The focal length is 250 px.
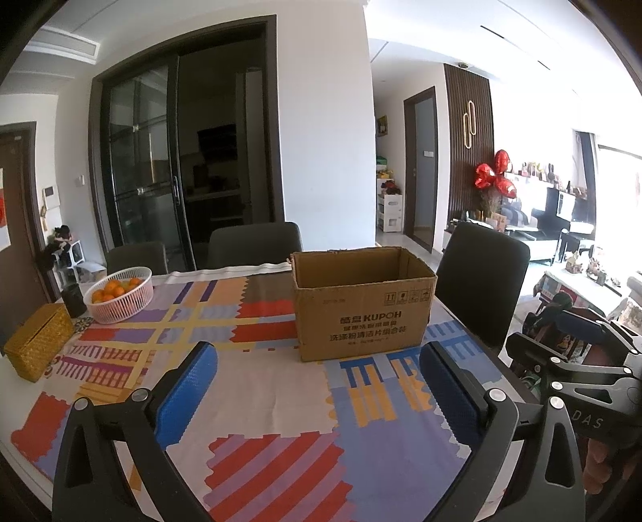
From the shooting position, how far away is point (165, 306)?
601mm

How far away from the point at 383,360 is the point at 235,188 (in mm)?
2785

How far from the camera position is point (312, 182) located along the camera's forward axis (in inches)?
57.63

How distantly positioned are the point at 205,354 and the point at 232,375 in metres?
0.34

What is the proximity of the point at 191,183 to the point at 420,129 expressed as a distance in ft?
10.58

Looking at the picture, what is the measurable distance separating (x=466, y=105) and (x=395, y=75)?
3.687 ft

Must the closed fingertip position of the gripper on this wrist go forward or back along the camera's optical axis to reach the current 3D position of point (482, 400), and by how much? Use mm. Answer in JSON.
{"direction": "back", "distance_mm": 68}

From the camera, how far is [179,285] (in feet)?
2.35

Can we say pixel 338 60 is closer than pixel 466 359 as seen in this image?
No

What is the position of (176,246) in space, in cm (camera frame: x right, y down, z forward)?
(-108.5, -20.6, 166.1)

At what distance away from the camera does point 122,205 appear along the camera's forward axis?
1.46 meters

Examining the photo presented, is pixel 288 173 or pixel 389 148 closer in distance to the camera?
pixel 288 173

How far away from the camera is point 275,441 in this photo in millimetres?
275

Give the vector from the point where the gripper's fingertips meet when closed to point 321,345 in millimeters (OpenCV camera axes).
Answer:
(5, 87, 272)

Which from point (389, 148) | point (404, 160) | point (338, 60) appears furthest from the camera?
point (389, 148)

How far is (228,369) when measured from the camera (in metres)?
0.40

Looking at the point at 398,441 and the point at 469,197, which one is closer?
the point at 398,441

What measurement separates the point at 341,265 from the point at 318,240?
114.7 centimetres

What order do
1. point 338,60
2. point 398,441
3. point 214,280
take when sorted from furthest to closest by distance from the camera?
point 338,60
point 214,280
point 398,441

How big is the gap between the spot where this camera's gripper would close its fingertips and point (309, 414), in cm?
25.3

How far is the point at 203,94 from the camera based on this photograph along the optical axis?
1445 millimetres

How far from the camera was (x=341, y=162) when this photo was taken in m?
1.43

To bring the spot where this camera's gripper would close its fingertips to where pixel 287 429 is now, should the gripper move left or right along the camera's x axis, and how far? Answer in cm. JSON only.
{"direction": "left", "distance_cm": 4.3}

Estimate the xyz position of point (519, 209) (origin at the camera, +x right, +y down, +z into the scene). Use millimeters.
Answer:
(2856, -911, 2548)

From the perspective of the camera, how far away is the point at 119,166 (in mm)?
1326

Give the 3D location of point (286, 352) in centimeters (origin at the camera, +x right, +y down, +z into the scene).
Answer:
(-6.0, 14.9, 44.4)

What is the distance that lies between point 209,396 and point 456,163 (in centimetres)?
281.5
